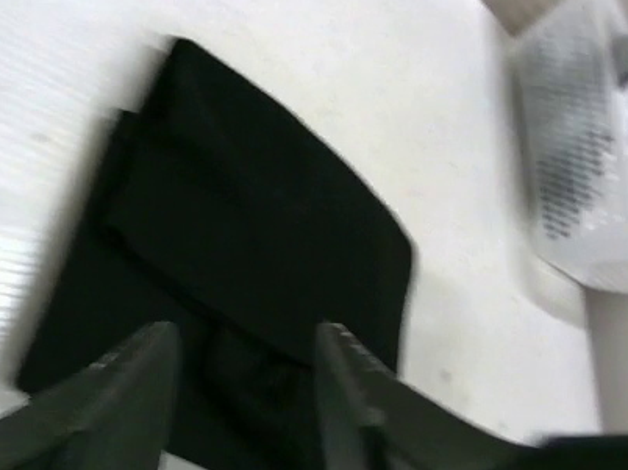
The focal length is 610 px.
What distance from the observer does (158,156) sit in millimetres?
255

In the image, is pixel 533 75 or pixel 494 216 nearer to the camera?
pixel 494 216

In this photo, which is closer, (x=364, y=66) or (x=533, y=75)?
(x=364, y=66)

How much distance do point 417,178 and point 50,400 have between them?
422 millimetres

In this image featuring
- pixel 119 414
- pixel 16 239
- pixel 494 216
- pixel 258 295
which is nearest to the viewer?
pixel 119 414

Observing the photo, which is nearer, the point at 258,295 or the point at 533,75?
the point at 258,295

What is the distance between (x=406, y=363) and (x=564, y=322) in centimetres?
36.2

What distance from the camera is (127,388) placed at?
9.5cm

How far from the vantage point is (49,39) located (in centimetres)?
24.9

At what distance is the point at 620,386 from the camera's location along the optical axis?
2.549ft

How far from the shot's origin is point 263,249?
0.944ft

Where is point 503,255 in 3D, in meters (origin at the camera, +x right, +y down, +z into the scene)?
(0.180, 0.020, 0.598)

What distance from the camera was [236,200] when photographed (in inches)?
10.98

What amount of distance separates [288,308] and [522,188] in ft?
1.527

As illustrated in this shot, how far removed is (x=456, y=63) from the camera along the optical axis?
0.609 metres

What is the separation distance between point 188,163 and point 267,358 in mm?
97

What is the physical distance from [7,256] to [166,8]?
0.159m

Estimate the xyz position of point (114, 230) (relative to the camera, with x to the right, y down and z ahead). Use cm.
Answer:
(-7.8, -0.2, 23.4)

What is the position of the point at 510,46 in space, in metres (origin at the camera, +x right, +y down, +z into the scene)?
(0.230, -0.222, 0.751)

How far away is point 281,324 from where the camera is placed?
0.946 feet

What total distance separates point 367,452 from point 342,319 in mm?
256

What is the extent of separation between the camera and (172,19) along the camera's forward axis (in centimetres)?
31.0

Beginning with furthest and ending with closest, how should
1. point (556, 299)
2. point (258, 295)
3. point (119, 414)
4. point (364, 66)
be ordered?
1. point (556, 299)
2. point (364, 66)
3. point (258, 295)
4. point (119, 414)
